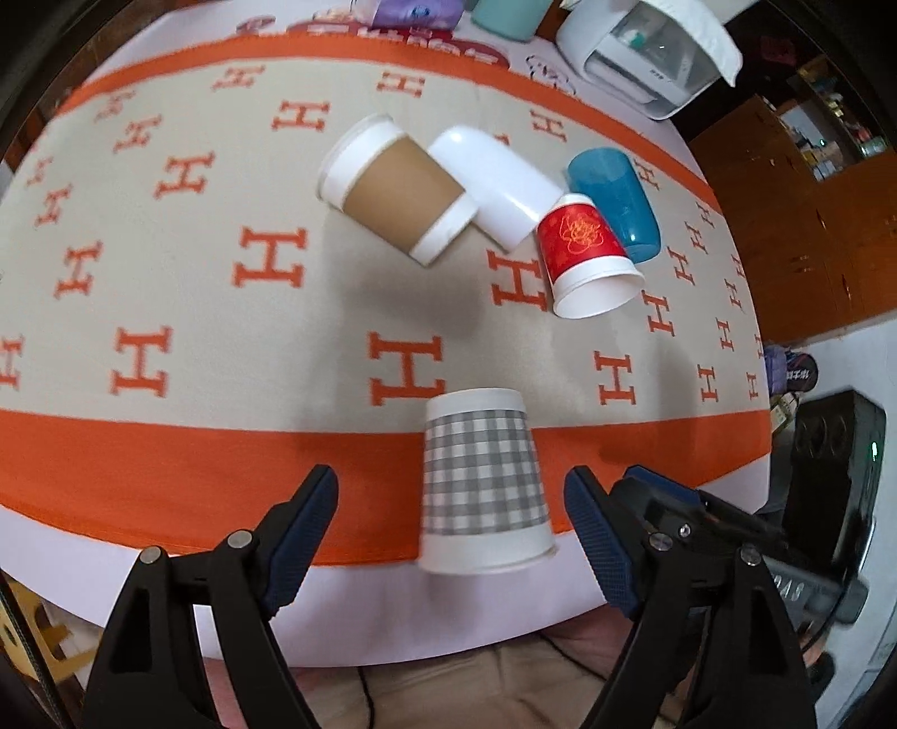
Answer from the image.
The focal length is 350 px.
The physical width of the grey checked paper cup at (484, 494) comes out to 5.5 cm.
In the real scene, the blue plastic cup at (602, 173) and the grey checked paper cup at (484, 494) are separated by 27.9 cm, point to point.
Looking at the grey checked paper cup at (484, 494) and the blue plastic cup at (602, 173), the one further back is the blue plastic cup.
